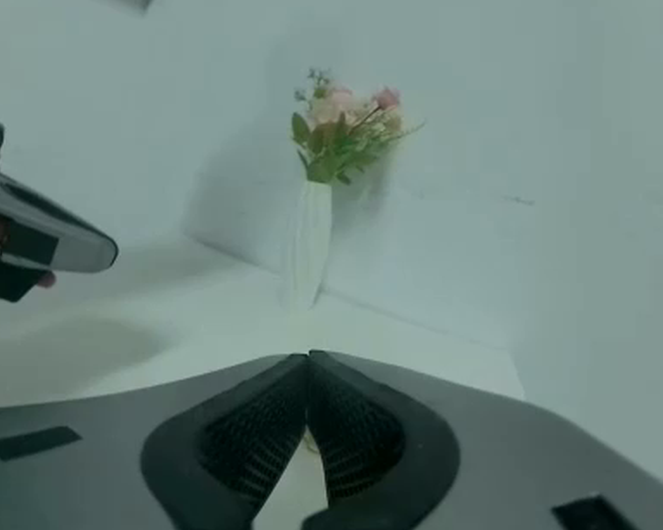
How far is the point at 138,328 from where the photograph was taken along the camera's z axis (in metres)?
0.296

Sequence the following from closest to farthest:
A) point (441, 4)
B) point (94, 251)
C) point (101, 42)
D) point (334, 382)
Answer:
point (334, 382) < point (94, 251) < point (441, 4) < point (101, 42)

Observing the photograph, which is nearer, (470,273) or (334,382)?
(334,382)

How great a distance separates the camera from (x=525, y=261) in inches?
14.06

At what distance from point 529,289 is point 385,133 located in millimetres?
323

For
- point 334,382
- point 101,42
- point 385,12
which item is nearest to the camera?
point 334,382

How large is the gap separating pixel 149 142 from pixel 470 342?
1.017 meters

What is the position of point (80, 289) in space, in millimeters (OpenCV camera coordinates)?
(-404, 55, 323)

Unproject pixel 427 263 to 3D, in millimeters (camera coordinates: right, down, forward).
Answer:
(158, -1, 422)

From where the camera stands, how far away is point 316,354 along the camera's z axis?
111 mm

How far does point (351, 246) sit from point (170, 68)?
0.794m

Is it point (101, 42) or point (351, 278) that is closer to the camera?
point (351, 278)

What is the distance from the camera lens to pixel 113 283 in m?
0.369

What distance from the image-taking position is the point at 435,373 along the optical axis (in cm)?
33.5

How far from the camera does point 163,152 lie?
2.142ft

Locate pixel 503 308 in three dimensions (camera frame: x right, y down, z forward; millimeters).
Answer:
(274, 75, 384)

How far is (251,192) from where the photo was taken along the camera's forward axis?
0.540 meters

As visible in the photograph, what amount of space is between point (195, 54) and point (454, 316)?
2.950 feet

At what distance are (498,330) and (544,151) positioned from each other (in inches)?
11.35

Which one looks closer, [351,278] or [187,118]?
[351,278]

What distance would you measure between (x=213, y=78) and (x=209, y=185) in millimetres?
285

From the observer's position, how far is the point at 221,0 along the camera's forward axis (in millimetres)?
460

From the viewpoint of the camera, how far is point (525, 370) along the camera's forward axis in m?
0.383
